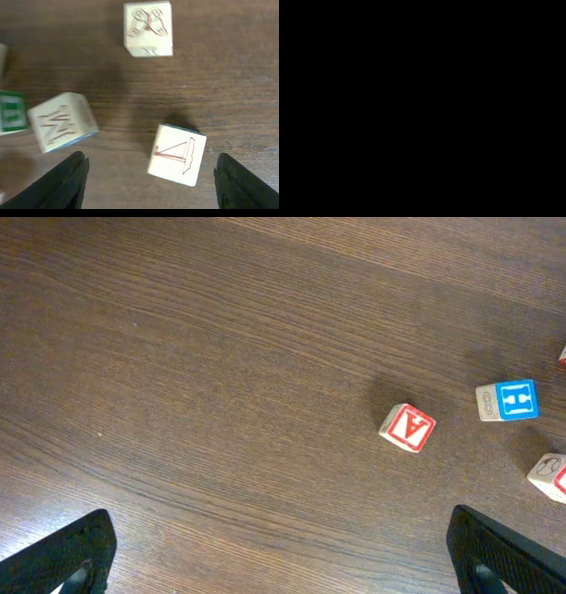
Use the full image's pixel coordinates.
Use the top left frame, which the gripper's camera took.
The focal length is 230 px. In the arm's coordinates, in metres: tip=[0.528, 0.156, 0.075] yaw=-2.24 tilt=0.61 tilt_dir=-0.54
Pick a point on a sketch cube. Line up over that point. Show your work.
Sketch cube: at (178, 154)
Where the gripper would land: (157, 150)
Gap right in the image ≈ 0.012 m
Gap up in the image ≈ -0.002 m
Image right, in the arm's axes = (cos(yaw), sin(yaw)) = (cos(-2.24), sin(-2.24)) = (-0.620, -0.784)
Image up, in the arm's axes = (-sin(yaw), cos(yaw)) = (0.784, -0.620)
Move = gap right * image right + gap up * image up = 0.012 * (-0.620, -0.784) + (-0.002) * (0.784, -0.620) = (-0.009, -0.008) m
Target = tip + move = (0.528, 0.156) + (-0.009, -0.008) = (0.519, 0.148) m
Length of the move = sqrt((-0.009)^2 + (-0.008)^2) = 0.012 m
Lined up already (within 0.02 m)? 0.012 < 0.02, so yes
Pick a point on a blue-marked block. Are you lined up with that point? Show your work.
Blue-marked block: at (62, 121)
Where the gripper would land: (157, 150)
Gap right in the image ≈ -0.061 m
Gap up in the image ≈ 0.016 m
Image right, in the arm's axes = (cos(yaw), sin(yaw)) = (cos(-2.24), sin(-2.24)) = (-0.620, -0.784)
Image up, in the arm's axes = (-sin(yaw), cos(yaw)) = (0.784, -0.620)
Move = gap right * image right + gap up * image up = -0.061 * (-0.620, -0.784) + 0.016 * (0.784, -0.620) = (0.050, 0.038) m
Target = tip + move = (0.528, 0.156) + (0.050, 0.038) = (0.578, 0.194) m
Length of the move = sqrt(0.050^2 + 0.038^2) = 0.063 m
Lined up (within 0.02 m)? 0.063 >= 0.02, so no
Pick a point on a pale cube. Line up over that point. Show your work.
Pale cube: at (148, 28)
Where the gripper would land: (157, 150)
Gap right in the image ≈ -0.006 m
Gap up in the image ≈ 0.078 m
Image right, in the arm's axes = (cos(yaw), sin(yaw)) = (cos(-2.24), sin(-2.24)) = (-0.620, -0.784)
Image up, in the arm's axes = (-sin(yaw), cos(yaw)) = (0.784, -0.620)
Move = gap right * image right + gap up * image up = -0.006 * (-0.620, -0.784) + 0.078 * (0.784, -0.620) = (0.065, -0.044) m
Target = tip + move = (0.528, 0.156) + (0.065, -0.044) = (0.593, 0.112) m
Length of the move = sqrt(0.065^2 + (-0.044)^2) = 0.078 m
Lined up already (within 0.02 m)? 0.078 >= 0.02, so no
